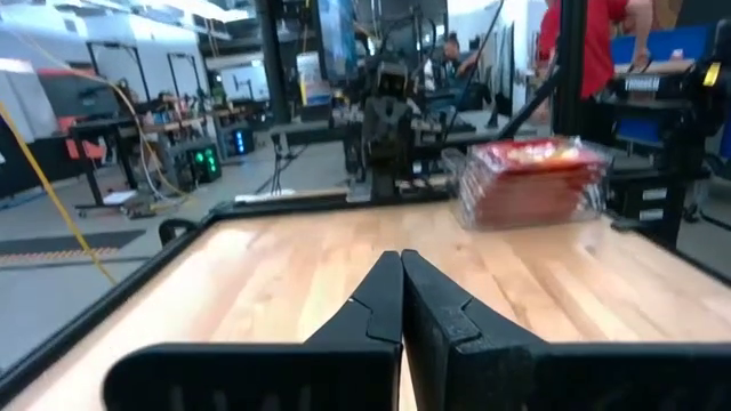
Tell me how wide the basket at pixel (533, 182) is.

15cm

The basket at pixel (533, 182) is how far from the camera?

56cm

